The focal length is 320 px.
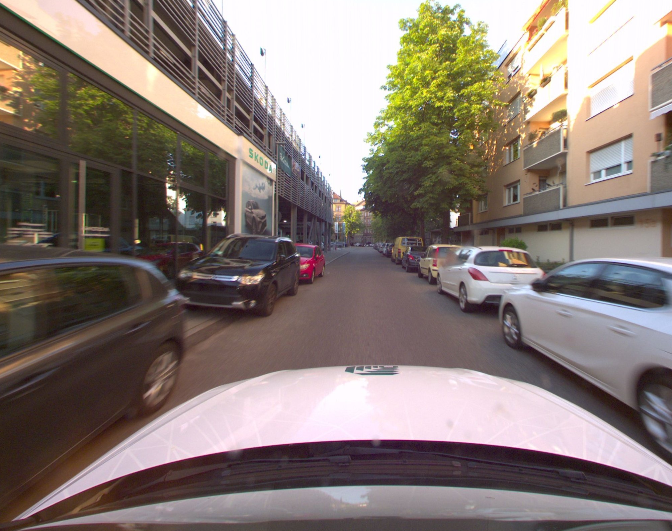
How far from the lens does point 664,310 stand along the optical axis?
7.59 ft

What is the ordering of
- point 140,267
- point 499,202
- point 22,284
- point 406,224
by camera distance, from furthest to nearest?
point 406,224 > point 499,202 > point 140,267 > point 22,284

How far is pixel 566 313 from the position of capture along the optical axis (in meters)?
3.35

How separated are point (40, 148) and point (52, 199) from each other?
850 inches

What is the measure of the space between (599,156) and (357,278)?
11260 millimetres

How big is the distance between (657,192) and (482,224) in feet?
49.1

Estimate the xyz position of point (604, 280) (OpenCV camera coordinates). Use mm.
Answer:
(2686, 151, 2999)

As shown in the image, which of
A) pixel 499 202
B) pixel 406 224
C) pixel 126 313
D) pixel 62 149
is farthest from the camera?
pixel 406 224

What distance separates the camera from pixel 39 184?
73.1 ft

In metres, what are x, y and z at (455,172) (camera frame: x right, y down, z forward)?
(6.46, -4.87, 16.47)

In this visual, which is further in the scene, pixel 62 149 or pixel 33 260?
pixel 62 149

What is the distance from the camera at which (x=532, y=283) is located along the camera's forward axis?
4.01 meters

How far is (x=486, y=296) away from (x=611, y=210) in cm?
827

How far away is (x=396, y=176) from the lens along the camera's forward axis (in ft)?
71.3

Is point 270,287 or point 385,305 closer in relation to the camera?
point 270,287

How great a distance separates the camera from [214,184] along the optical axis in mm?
27744

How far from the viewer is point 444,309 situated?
7.24 meters

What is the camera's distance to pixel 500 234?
72.6 feet

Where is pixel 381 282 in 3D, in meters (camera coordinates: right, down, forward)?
(1.78, 0.61, 12.24)

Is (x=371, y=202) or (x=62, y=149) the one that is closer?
(x=62, y=149)

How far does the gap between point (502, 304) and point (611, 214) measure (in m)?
10.7

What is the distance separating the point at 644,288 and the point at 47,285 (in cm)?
442

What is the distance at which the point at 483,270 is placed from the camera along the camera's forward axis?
6572 mm
